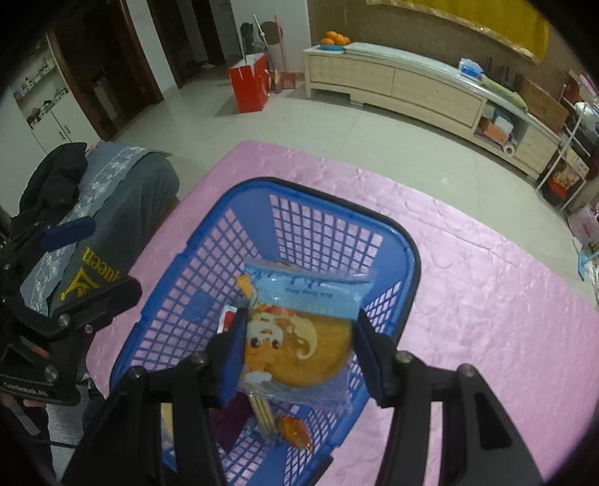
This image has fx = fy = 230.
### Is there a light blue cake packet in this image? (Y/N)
Y.

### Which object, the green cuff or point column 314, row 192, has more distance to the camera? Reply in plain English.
I don't see the green cuff anywhere in the frame.

